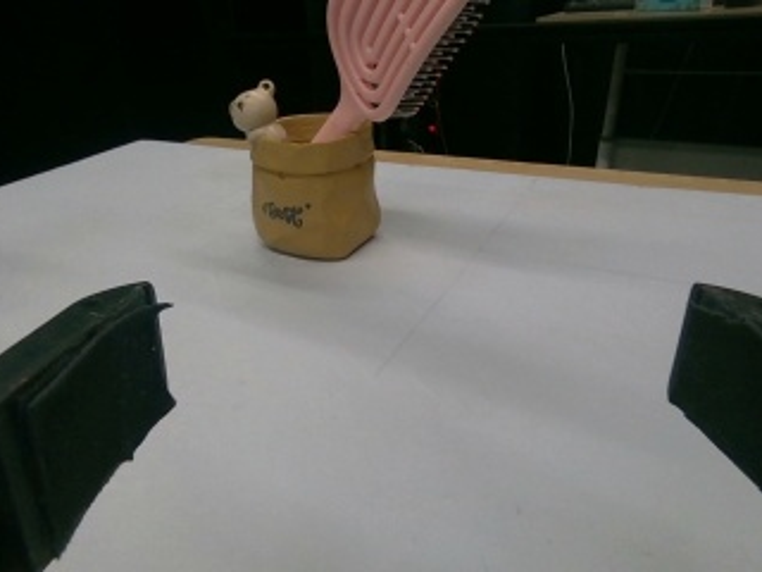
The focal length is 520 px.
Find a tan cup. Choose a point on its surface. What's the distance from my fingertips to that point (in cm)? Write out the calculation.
Where the fingertips would meet: at (413, 316), depth ≈ 11.2 cm
Tan cup: at (315, 208), depth ≈ 31.2 cm
Forward = object depth − fingertip depth = 31.2 − 11.2 = 20.0 cm
Right of the fingertips ≈ -4.3 cm
Down from the fingertips ≈ -5.3 cm
Total distance = √(forward² + right² + down²) = √(20.0² + (-4.3)² + (-5.3)²) = 21.1 cm
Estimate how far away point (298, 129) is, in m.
0.349
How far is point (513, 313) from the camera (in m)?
0.266
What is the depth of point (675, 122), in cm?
151.6
